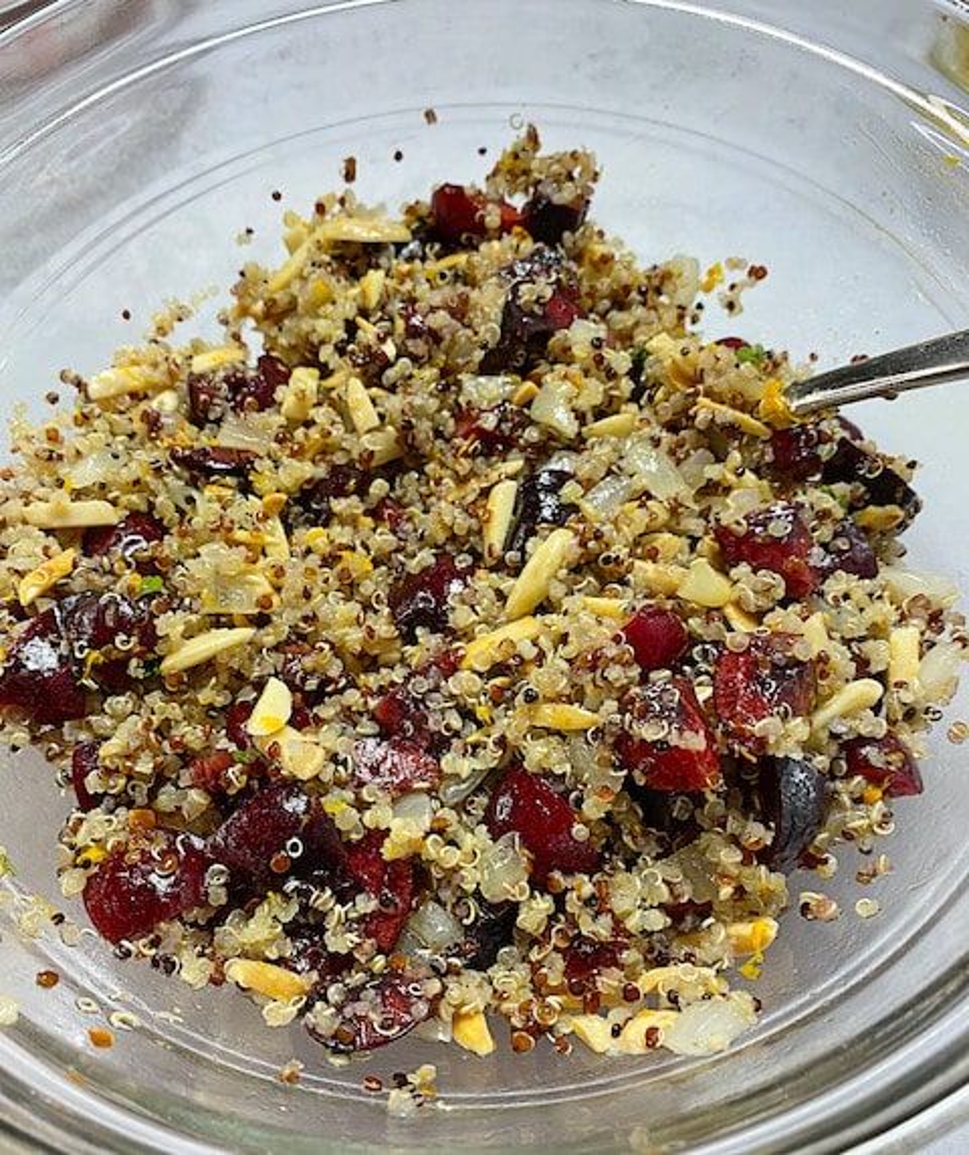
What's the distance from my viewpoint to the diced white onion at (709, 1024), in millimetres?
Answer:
284 mm
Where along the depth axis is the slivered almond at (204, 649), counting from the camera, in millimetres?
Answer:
300 mm
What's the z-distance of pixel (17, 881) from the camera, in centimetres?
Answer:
31.3 cm
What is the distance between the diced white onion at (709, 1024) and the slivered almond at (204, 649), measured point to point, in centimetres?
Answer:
9.4 cm
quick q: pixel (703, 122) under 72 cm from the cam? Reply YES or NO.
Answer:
YES
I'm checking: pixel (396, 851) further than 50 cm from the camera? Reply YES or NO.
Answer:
NO
